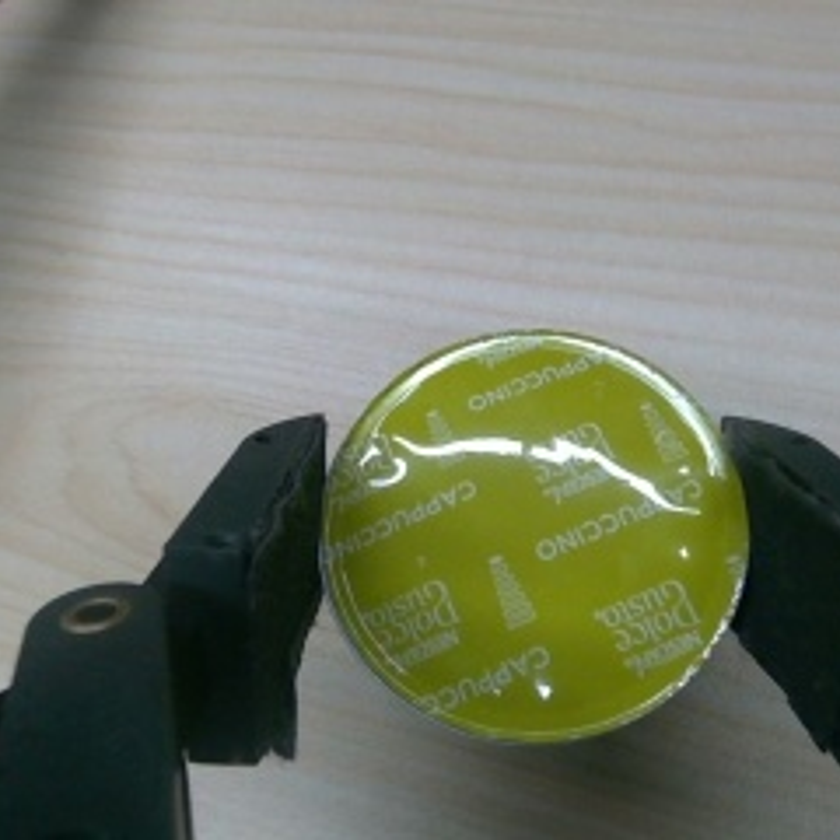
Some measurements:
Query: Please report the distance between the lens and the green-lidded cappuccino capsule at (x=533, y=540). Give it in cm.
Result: I'd estimate 8.6 cm.
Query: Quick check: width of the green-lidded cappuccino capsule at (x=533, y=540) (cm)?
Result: My estimate is 4.9 cm.
